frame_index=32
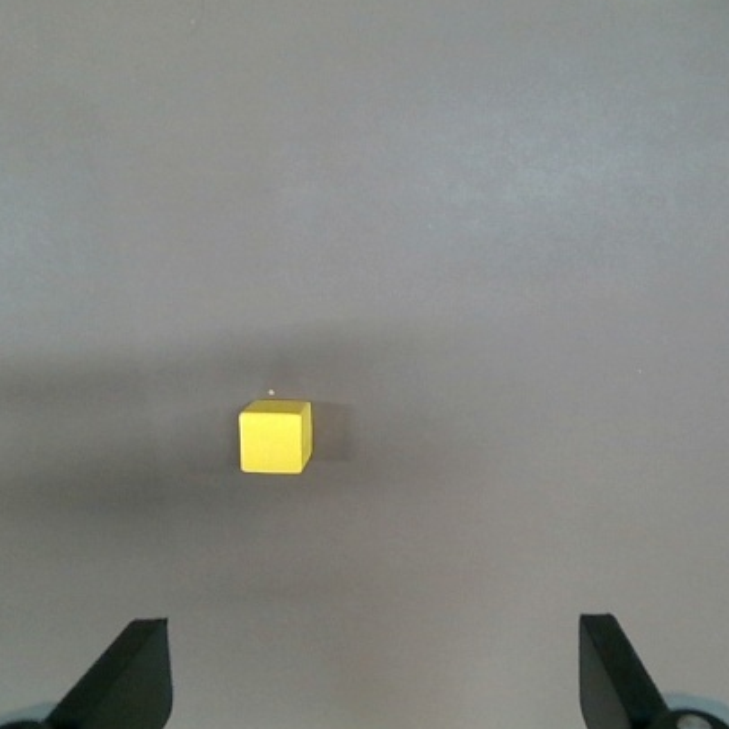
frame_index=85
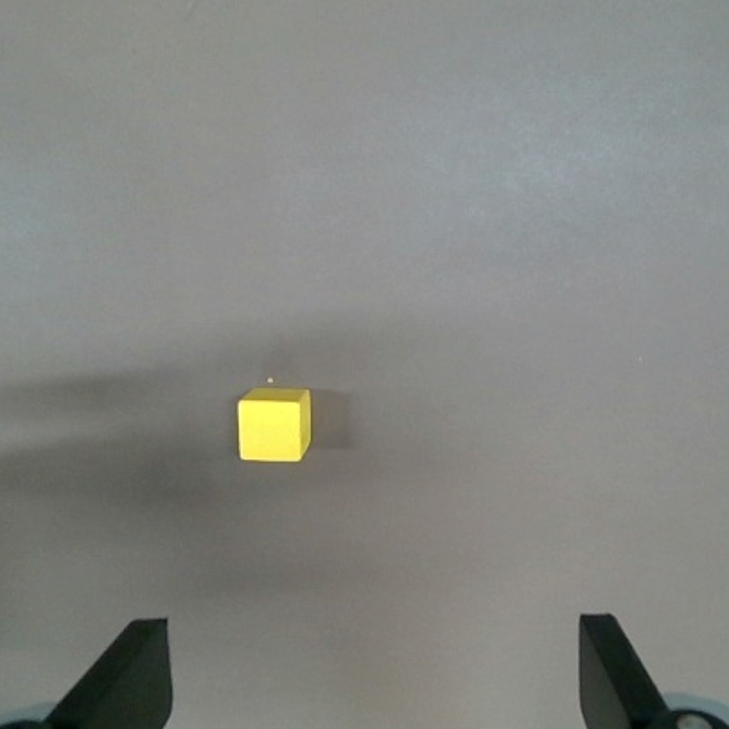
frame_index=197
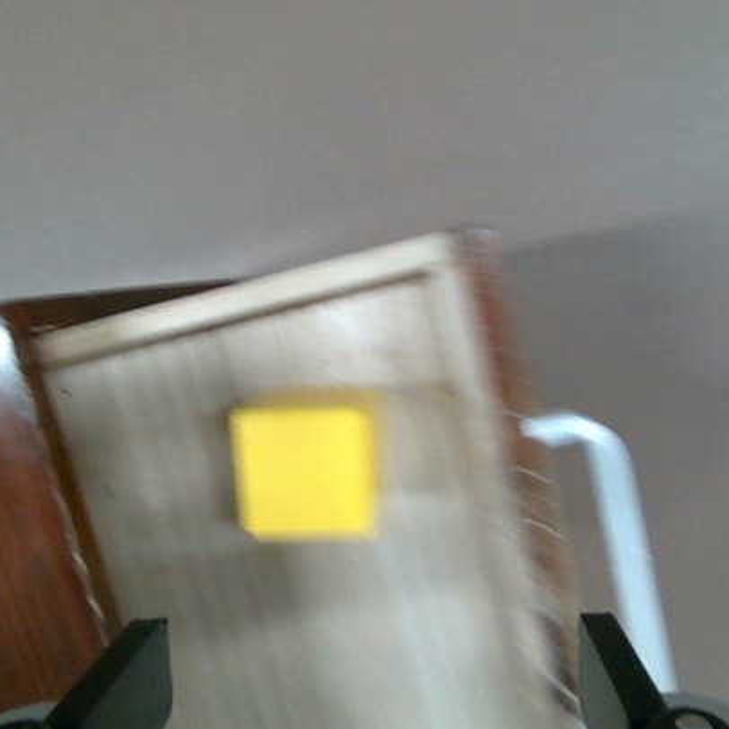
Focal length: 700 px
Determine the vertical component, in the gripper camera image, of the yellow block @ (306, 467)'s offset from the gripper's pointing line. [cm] up 2.3
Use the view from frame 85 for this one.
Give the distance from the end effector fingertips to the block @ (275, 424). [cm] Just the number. 39.1
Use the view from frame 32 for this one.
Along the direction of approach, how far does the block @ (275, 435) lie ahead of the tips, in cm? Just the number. 37.8
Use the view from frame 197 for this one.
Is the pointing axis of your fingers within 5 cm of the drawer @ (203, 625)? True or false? False.
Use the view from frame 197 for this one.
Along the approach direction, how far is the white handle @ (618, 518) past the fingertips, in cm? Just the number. 12.0
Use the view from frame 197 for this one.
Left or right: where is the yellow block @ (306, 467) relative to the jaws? left
